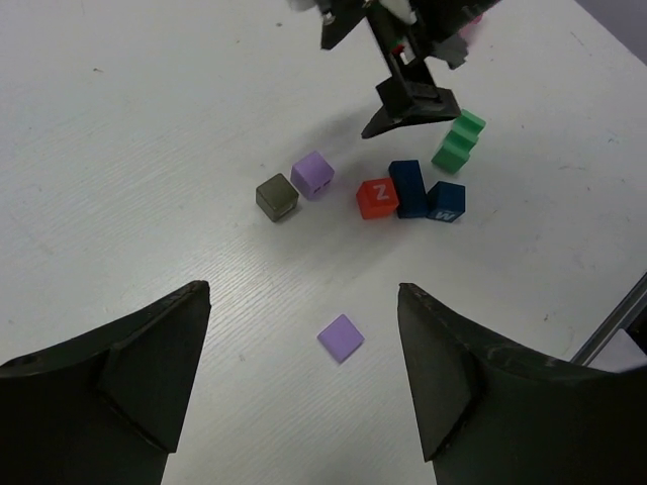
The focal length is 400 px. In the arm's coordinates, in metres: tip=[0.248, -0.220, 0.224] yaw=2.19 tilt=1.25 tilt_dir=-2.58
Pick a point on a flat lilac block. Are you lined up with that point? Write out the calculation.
Flat lilac block: at (340, 336)
Going straight down, the gripper lands at: (269, 350)
Gap right in the image ≈ 0.061 m
Gap up in the image ≈ 0.011 m
Image right, in the arm's axes = (cos(yaw), sin(yaw)) = (cos(2.19), sin(2.19)) = (-0.580, 0.814)
Image up, in the arm's axes = (-sin(yaw), cos(yaw)) = (-0.814, -0.580)
Move = gap right * image right + gap up * image up = 0.061 * (-0.580, 0.814) + 0.011 * (-0.814, -0.580) = (-0.044, 0.043) m
Target = tip + move = (0.248, -0.220) + (-0.044, 0.043) = (0.204, -0.177) m
Distance to move = sqrt((-0.044)^2 + 0.043^2) = 0.062 m
Lined up (within 0.02 m)? 0.062 >= 0.02, so no
